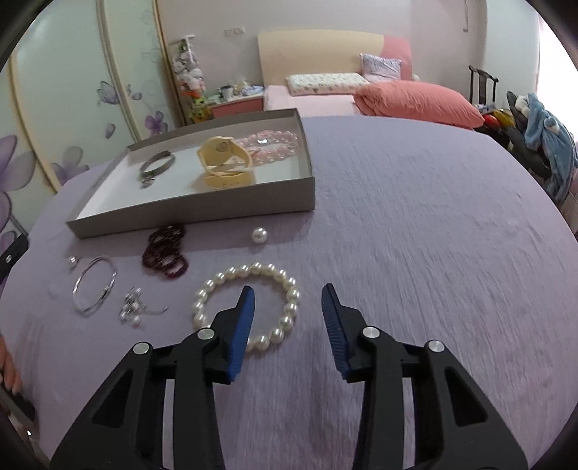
The camera's distance to point (x=384, y=275) comes out to fifteen centimetres.
Of point (x=453, y=105) and point (x=345, y=229), the camera is farther from point (x=453, y=105).
The camera's distance to point (x=373, y=106) comes out to one hundred six centimetres.
Point (x=268, y=153) has a depth from the camera of twenty-six centimetres.
The distance of point (x=384, y=275) from point (x=453, y=105) is about one hundred twenty-eight centimetres.
Measured from the camera, point (x=296, y=407) is ten centimetres away.
Taking depth into account, point (x=345, y=229) and point (x=296, y=407) are fourteen centimetres apart.
From the viewpoint of this photo, point (x=345, y=150) is twenty-seven centimetres away.
